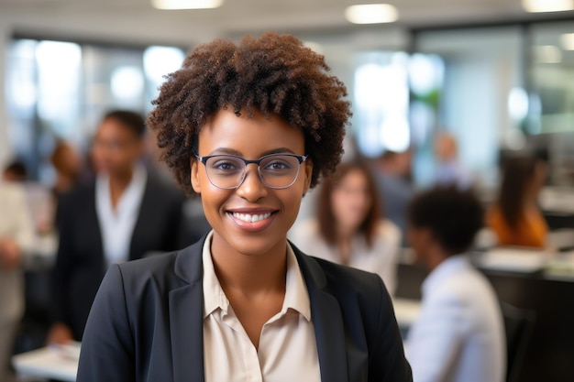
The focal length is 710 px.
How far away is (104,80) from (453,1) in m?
4.97

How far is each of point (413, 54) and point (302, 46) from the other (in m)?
9.14

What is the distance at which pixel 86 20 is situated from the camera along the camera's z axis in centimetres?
978

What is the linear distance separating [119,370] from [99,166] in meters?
2.18

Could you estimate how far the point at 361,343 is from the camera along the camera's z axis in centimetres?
128

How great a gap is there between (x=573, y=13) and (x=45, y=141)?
7.03m

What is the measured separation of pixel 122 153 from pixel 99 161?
0.43 ft

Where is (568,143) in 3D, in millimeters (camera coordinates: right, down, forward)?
(3478, -590, 8836)

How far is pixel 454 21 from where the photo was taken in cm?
973

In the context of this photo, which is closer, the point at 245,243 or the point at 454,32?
the point at 245,243

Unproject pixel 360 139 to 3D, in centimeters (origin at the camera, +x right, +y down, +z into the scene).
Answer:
(111, -77, 1072)

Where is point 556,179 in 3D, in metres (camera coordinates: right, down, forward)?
(3.27, -0.15, 8.69)

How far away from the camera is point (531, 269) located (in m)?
4.16

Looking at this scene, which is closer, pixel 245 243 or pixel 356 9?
pixel 245 243

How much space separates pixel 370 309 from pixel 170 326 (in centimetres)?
37

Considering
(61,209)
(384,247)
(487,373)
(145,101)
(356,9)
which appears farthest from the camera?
(145,101)

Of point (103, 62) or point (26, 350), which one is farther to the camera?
point (103, 62)

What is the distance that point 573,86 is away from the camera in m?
8.89

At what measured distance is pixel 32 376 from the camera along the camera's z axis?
334 cm

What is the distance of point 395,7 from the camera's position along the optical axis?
898 cm

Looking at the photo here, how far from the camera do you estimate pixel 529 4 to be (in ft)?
27.6

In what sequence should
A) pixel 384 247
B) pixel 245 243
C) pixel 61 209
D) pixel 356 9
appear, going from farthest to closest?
1. pixel 356 9
2. pixel 384 247
3. pixel 61 209
4. pixel 245 243

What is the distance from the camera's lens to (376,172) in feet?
20.0
